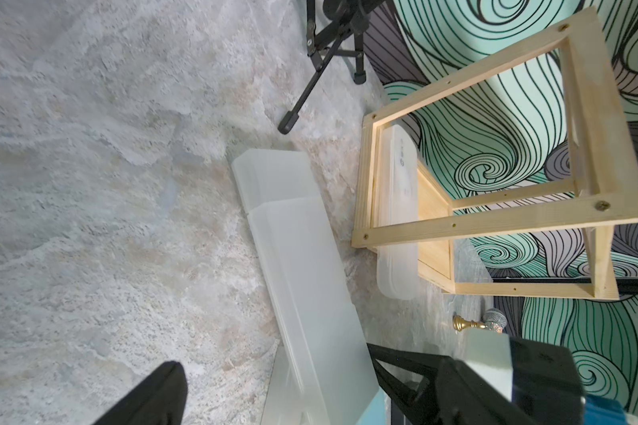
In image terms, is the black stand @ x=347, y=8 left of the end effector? No
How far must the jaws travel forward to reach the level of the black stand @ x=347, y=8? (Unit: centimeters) ~24.3 centimeters
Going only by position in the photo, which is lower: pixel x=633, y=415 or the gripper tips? Pixel x=633, y=415
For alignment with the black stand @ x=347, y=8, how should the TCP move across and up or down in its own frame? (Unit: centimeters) Right: 3.3 centimeters, then up: 14.1 centimeters
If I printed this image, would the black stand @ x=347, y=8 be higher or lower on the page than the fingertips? Higher
